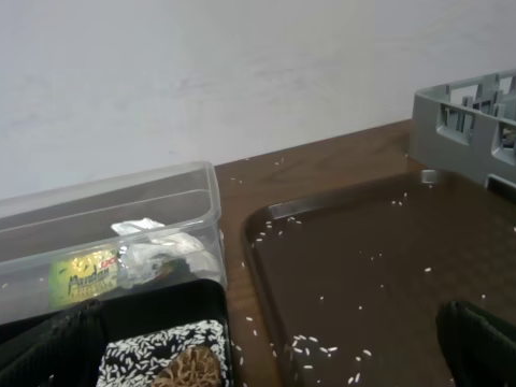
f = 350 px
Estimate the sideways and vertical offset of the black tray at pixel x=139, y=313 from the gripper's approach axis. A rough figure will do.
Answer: 12cm to the left, 16cm down.
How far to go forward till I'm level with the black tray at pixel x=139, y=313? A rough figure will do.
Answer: 16cm.
